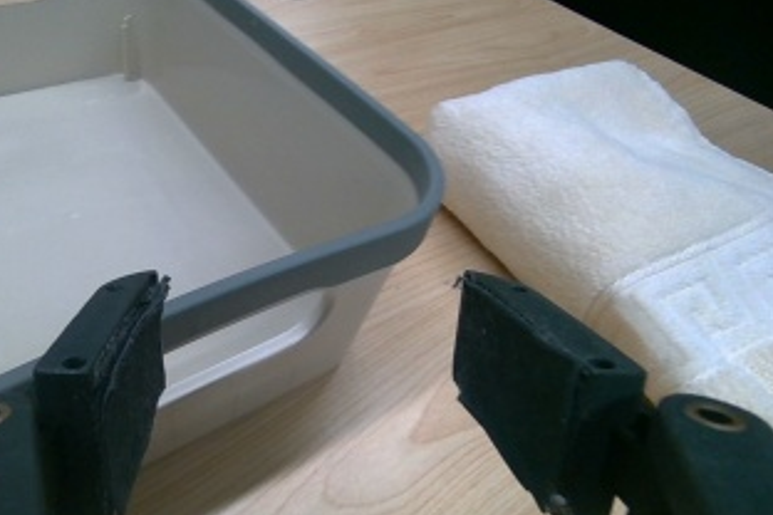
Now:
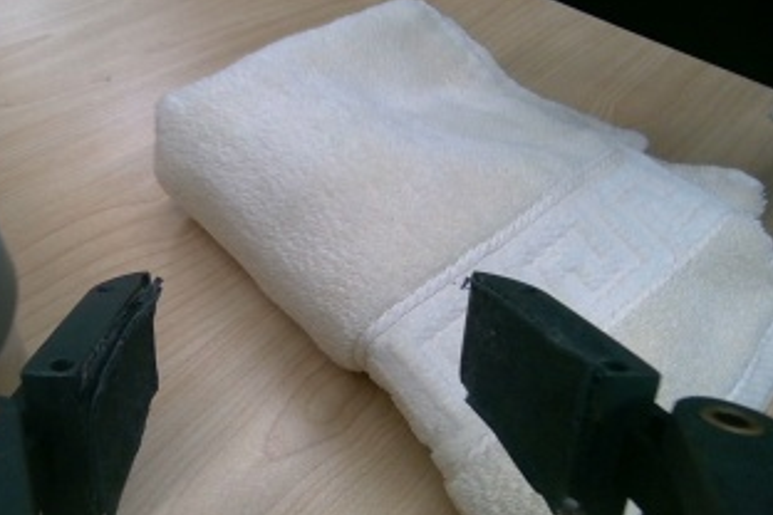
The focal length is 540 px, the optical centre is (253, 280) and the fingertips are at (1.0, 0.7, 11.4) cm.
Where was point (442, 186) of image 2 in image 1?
[673, 197]
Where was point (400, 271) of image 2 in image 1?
[642, 247]
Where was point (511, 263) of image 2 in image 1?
[724, 260]
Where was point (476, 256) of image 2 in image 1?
[700, 249]
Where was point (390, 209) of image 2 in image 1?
[633, 205]
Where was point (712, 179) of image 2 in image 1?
out of view
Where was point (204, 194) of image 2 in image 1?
[470, 178]
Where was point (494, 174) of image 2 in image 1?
[712, 196]
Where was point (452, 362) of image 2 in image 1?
[680, 315]
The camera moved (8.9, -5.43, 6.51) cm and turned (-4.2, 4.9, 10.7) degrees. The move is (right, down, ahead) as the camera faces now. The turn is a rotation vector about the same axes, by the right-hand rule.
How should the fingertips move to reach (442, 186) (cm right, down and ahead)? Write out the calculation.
Match in image 1: (673, 197)
Lens distortion: small
Without the rotation = (673, 197) rotated by (4.2, -4.9, -10.7) degrees = (586, 92)
Disparity in x = 586 − 442 = 144 px
Pixels from centre = 586 − 253 = 333 px
Depth = (focal length × move right − pixels from centre × move ahead) / disparity = (540 × 8.9 − 333 × 6.51) / 144 = (4806 − 2167.83) / 144 = 2638.17 / 144 = 18.3 cm
Right of the camera = (x − centre x) × depth / focal length = (442 − 253) × 18.3 / 540 = 6.4 cm
Down from the camera = (y − centre y) × depth / focal length = (186 − 280) × 18.3 / 540 = -3.2 cm
From the fingertips = (right, down, depth) − fingertips = (6.4, -3.2, 18.3) − (1.0, 0.7, 11.4) = (5.4, -3.9, 6.9) cm
Would closing now pinch that exact spot? no
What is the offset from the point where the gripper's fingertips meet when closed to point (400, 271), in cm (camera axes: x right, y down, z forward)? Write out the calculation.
Match in image 1: (642, 247)
Lens distortion: small
Without the rotation = (642, 247) rotated by (4.2, -4.9, -10.7) degrees = (564, 145)
Disparity in x = 564 − 400 = 164 px
Pixels from centre = 564 − 253 = 311 px
Depth = (focal length × move right − pixels from centre × move ahead) / disparity = (540 × 8.9 − 311 × 6.51) / 164 = (4806 − 2024.61) / 164 = 2781.39 / 164 = 17.0 cm
Right of the camera = (x − centre x) × depth / focal length = (400 − 253) × 17.0 / 540 = 4.6 cm
Down from the camera = (y − centre y) × depth / focal length = (271 − 280) × 17.0 / 540 = -0.3 cm
From the fingertips = (right, down, depth) − fingertips = (4.6, -0.3, 17.0) − (1.0, 0.7, 11.4) = (3.6, -1.0, 5.6) cm
Would closing now pinch that exact spot? no
